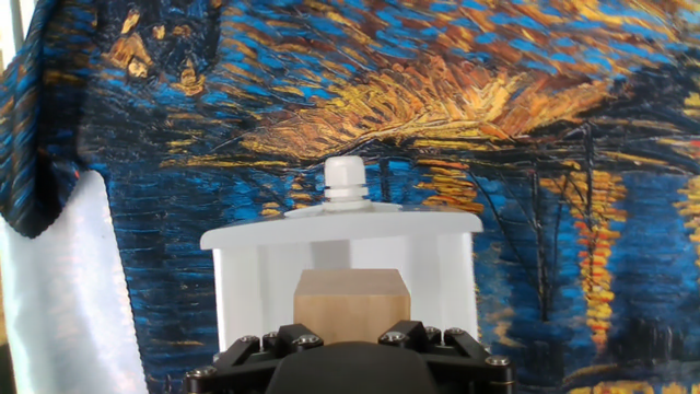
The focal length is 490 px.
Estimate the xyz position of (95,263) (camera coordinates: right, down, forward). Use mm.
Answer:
(-252, 58, 484)

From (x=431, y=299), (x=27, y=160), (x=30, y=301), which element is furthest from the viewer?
(x=30, y=301)

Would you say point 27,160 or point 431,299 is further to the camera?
point 27,160

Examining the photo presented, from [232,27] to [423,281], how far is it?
299mm

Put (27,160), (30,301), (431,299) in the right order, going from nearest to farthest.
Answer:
1. (431,299)
2. (27,160)
3. (30,301)

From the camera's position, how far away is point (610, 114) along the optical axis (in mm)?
471

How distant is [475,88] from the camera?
0.472 metres

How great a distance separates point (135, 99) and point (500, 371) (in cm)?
44.9

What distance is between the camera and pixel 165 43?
474 millimetres

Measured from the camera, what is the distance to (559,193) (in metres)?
0.476

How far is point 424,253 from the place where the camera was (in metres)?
0.360

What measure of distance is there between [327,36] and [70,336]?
385mm

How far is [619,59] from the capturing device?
0.468 metres

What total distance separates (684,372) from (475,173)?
0.936 ft

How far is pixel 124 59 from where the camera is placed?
18.74 inches

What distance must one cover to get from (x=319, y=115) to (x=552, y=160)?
8.95 inches

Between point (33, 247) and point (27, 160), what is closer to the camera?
point (27, 160)

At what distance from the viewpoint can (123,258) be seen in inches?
19.05

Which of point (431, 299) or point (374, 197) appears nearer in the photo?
point (431, 299)

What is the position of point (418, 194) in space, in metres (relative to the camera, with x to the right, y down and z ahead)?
(0.062, -0.010, 0.479)

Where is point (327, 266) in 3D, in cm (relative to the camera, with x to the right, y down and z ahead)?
(-2.0, 4.8, 37.7)

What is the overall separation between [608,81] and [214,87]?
37.3cm

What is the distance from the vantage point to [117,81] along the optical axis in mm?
477
